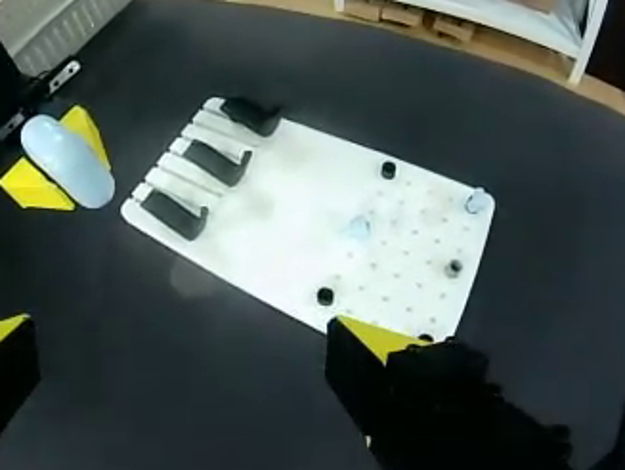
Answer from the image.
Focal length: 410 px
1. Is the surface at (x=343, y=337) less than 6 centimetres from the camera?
nope
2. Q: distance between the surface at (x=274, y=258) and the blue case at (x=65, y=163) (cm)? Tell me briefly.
Approximately 18.3 centimetres.
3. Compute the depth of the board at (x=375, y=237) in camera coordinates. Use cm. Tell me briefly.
31.6 centimetres.
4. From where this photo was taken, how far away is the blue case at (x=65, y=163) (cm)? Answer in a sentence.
I'd estimate 15.6 centimetres.
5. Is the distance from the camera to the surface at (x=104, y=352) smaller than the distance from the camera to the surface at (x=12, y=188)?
nope
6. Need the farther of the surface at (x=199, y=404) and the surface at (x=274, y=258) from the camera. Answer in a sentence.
I think the surface at (x=274, y=258).
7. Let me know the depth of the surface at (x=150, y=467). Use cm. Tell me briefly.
Maybe 24.4 centimetres.
